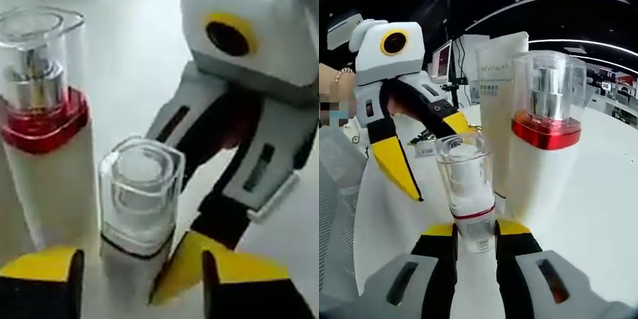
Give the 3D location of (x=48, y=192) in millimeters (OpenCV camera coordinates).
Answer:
(-48, 16, 140)

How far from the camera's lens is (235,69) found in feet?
0.549

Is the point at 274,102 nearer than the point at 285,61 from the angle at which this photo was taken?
No

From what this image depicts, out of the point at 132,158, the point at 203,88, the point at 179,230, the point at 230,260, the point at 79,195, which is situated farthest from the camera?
the point at 179,230

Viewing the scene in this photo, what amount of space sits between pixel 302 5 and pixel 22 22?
0.384 ft

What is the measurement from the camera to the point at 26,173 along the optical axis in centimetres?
13.0

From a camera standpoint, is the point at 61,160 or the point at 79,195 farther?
the point at 79,195

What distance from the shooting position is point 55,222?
0.156m

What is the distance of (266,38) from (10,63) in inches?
4.13

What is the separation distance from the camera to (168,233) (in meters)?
0.146

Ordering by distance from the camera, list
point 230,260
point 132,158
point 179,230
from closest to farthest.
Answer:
point 230,260
point 132,158
point 179,230

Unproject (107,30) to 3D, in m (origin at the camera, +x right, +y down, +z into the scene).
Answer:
(-0.094, -0.232, 0.565)

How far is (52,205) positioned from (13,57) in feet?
0.231

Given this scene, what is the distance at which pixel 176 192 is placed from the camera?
0.452ft

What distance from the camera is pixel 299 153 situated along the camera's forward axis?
162mm

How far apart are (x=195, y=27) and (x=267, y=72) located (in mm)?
42

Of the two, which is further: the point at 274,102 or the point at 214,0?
the point at 274,102

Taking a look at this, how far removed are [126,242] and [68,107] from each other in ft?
0.202

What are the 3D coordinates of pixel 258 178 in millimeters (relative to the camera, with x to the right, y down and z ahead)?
(50, 10, 162)

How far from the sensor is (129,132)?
0.340 m

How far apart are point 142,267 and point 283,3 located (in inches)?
5.05

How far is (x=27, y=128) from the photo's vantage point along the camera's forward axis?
12.4cm

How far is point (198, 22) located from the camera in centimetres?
14.7
